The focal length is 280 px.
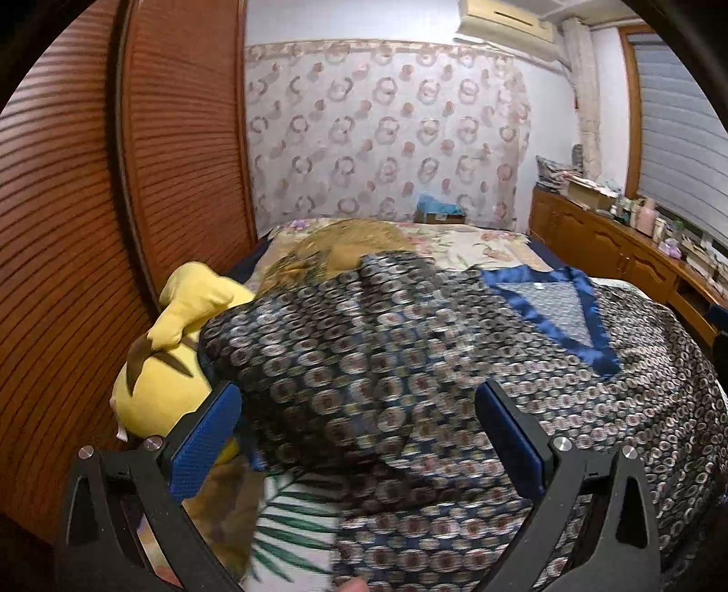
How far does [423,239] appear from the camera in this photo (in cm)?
127.8

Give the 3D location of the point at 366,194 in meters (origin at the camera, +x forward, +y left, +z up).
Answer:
(2.008, -0.072, 0.843)

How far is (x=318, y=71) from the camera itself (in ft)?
4.893

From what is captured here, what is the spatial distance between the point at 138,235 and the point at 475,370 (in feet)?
2.290

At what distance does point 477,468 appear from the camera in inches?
5.84

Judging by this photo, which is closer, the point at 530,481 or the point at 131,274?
the point at 530,481

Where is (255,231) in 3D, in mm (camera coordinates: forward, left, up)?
(1272, 488, 362)

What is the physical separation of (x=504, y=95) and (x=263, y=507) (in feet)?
8.197

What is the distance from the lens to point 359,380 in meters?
0.176

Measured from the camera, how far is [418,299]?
0.242 m

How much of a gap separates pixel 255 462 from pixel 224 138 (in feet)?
3.634

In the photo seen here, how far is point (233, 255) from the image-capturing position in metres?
1.051

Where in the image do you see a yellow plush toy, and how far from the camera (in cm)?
[159, 387], 33.1 cm

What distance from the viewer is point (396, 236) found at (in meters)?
0.400

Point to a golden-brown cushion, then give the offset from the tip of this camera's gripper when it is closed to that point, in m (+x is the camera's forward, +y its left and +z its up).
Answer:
(355, 242), offset (0.225, 0.001, 0.117)

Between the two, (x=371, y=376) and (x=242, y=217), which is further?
(x=242, y=217)

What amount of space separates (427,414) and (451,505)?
0.211ft

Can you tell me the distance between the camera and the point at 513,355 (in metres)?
0.247
